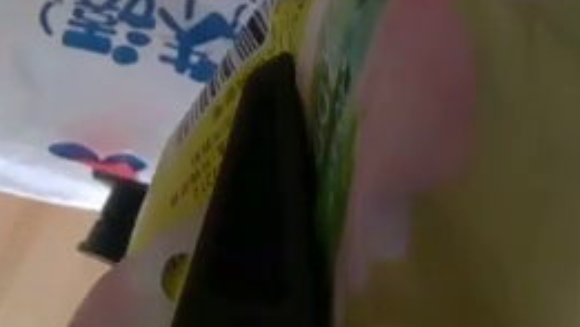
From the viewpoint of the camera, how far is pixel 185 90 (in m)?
0.258

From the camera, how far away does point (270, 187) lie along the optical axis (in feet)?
0.307

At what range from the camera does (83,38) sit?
25.8 centimetres

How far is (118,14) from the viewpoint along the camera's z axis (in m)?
0.267

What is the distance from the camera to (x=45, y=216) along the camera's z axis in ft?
2.470

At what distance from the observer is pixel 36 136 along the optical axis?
234mm

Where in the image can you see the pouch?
[552, 130]

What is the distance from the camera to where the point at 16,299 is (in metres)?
0.735

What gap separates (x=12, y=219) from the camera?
74.4cm

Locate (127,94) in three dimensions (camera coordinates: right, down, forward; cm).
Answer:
(-5.7, -2.4, 25.1)
